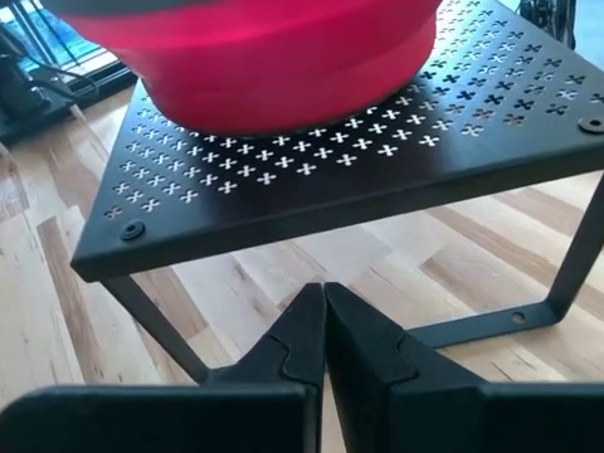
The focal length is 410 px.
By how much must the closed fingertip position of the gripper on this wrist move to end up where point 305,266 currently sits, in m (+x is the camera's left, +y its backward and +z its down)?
(0.005, -0.190, 0.011)

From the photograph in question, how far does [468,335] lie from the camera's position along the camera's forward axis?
0.238 meters

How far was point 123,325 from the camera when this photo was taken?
0.962ft

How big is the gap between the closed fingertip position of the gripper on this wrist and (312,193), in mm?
50

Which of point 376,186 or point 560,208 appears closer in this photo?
point 376,186

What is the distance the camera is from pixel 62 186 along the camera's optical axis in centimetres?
44.1

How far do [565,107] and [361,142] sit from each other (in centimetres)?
7.6

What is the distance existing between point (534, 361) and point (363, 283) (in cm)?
10.7

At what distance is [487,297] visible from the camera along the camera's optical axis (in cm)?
25.5

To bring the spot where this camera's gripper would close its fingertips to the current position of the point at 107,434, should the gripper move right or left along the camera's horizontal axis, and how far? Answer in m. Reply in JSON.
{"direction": "left", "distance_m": 0.024}

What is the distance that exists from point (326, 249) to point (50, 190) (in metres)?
0.331

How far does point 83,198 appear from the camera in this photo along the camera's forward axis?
0.417 m

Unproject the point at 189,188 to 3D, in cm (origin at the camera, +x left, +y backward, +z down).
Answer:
(4.6, -16.5, -1.6)

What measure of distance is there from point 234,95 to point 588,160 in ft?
0.408

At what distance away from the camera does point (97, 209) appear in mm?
167

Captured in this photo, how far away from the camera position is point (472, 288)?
0.261 m

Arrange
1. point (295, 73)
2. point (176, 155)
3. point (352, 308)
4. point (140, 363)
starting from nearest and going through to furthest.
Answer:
point (352, 308) → point (295, 73) → point (176, 155) → point (140, 363)

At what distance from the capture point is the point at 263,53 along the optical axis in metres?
0.125

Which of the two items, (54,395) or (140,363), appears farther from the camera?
(140,363)

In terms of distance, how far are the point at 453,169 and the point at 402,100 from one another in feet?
0.172

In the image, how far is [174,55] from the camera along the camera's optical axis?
0.414 feet

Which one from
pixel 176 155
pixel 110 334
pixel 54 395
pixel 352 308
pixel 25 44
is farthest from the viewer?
pixel 25 44

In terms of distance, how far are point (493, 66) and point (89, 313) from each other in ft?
1.018

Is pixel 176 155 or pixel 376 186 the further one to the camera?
pixel 176 155

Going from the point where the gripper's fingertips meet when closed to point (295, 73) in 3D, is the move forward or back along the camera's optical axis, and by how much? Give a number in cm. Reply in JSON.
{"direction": "forward", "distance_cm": 2.7}

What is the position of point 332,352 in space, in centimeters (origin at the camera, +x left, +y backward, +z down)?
(-0.7, -8.8, 2.7)

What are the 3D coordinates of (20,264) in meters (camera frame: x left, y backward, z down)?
(0.258, -0.364, 0.035)
